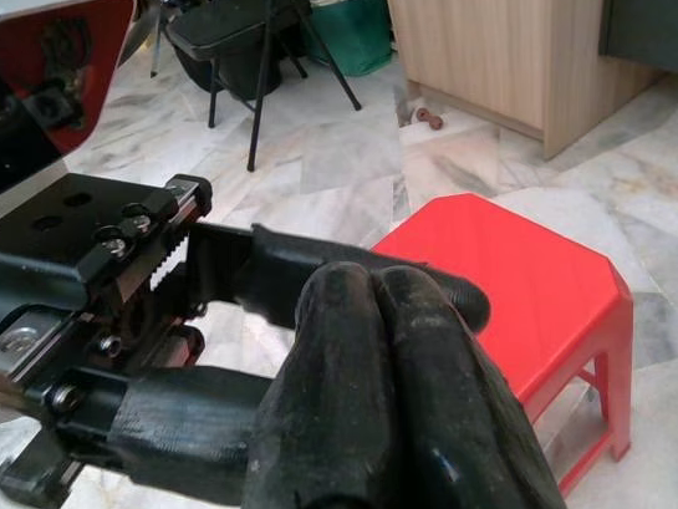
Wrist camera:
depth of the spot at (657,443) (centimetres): 78.9
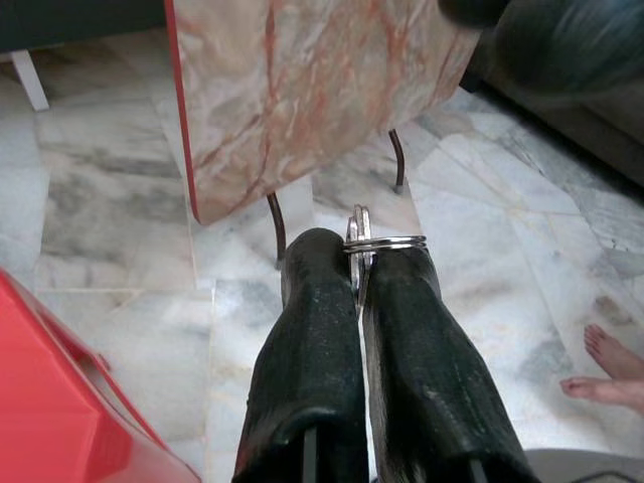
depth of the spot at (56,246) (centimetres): 92.7
